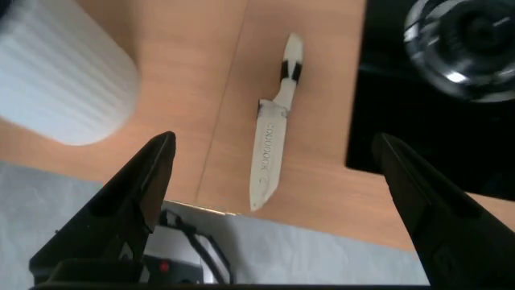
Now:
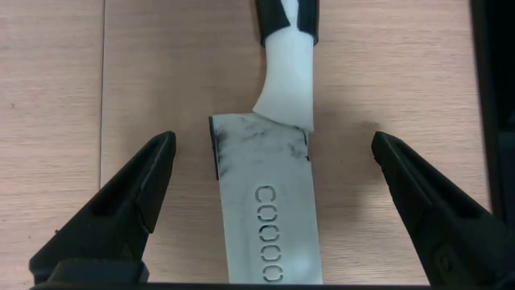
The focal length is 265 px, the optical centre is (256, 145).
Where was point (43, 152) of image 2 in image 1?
[202, 101]
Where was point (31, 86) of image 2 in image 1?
[203, 79]
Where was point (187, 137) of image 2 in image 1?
[252, 107]
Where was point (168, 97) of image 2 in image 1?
[248, 92]
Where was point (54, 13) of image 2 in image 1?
[216, 56]
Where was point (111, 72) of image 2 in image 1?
[231, 79]
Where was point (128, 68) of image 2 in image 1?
[237, 80]
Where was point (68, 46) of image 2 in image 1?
[218, 68]
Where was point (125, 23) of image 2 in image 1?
[239, 64]
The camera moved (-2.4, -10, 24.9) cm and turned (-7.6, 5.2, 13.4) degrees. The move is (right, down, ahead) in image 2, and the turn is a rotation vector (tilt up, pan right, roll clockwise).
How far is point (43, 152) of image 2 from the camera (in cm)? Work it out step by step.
Same point in image 1: (202, 101)
Lens distortion: small
Corrected for the turn = (202, 101) rotated by (7.6, -5.2, -13.4) degrees = (161, 80)
Disparity in x = 161 - 43 = 118 px
Pixels from centre = 161 - 256 = -95 px
Depth = (focal length × move right - pixels from centre × move ahead) / disparity = (265 × (-2.4) - (-95) × 24.9) / 118 = (-636 - (-2365.5)) / 118 = 1729.5 / 118 = 14.7 cm
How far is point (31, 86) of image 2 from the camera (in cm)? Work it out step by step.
Same point in image 1: (203, 79)
Lens distortion: small
Corrected for the turn = (203, 79) rotated by (7.6, -5.2, -13.4) degrees = (156, 56)
Disparity in x = 156 - 31 = 125 px
Pixels from centre = 156 - 256 = -100 px
Depth = (focal length × move right - pixels from centre × move ahead) / disparity = (265 × (-2.4) - (-100) × 24.9) / 125 = (-636 - (-2490)) / 125 = 1854 / 125 = 14.8 cm
